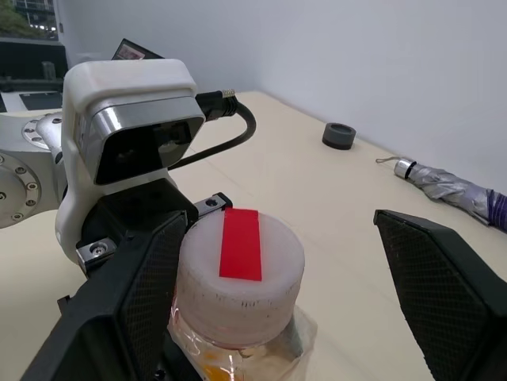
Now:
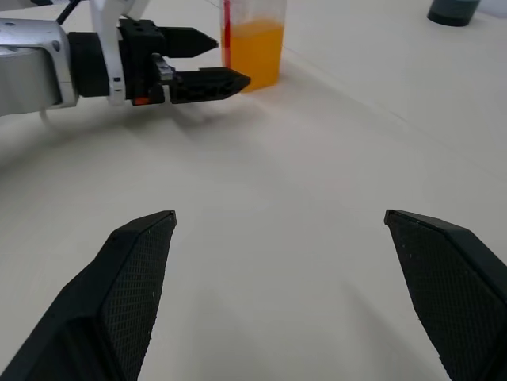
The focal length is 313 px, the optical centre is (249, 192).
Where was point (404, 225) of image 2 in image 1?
on the gripper
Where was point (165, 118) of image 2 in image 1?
hidden
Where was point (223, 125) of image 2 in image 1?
hidden
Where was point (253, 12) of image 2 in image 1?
hidden
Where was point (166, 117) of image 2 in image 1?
hidden
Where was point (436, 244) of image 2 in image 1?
on the gripper
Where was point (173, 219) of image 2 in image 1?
on the gripper
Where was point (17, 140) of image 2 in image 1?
out of view
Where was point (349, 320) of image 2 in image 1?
out of view
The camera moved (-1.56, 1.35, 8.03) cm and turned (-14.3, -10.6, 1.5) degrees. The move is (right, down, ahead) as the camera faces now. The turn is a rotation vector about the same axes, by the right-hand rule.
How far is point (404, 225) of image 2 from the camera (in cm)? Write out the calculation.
Match in image 1: it moves with the camera, so can't triangulate
Estimated depth ≈ 9.2 cm
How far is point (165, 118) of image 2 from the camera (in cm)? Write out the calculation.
Match in image 1: hidden, so can't triangulate
Estimated depth ≈ 29.3 cm
